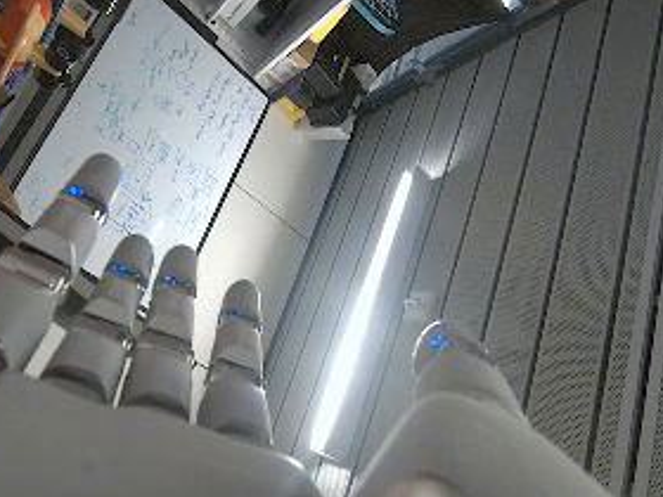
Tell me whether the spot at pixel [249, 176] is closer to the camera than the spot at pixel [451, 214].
no

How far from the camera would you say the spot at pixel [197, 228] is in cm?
233 cm

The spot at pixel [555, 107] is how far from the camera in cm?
223 cm

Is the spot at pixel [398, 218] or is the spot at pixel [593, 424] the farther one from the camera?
the spot at pixel [398, 218]

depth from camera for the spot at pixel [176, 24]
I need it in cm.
230 cm

